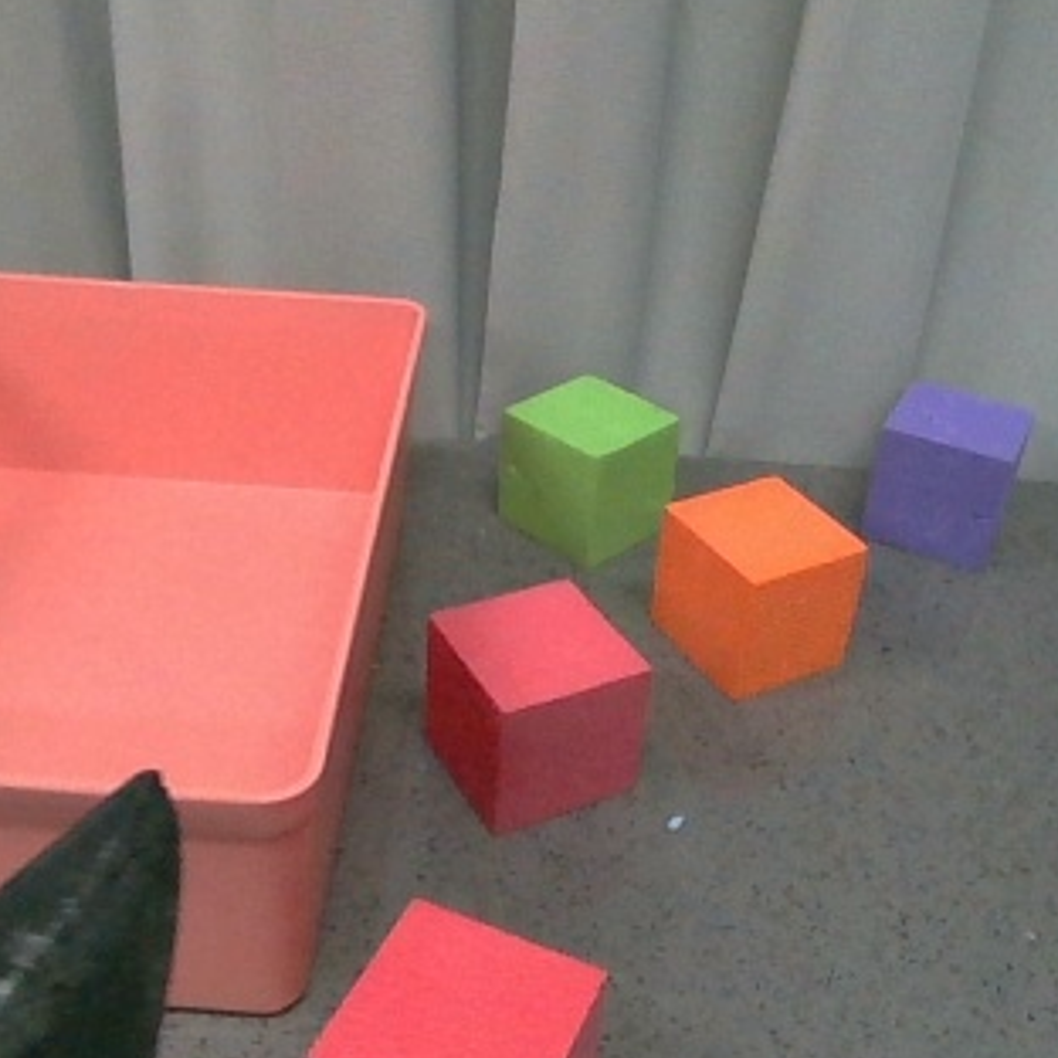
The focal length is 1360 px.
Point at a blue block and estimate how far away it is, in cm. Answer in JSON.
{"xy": [947, 452], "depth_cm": 62.8}
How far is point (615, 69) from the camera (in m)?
0.62
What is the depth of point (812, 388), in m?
0.71
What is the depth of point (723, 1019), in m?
0.42
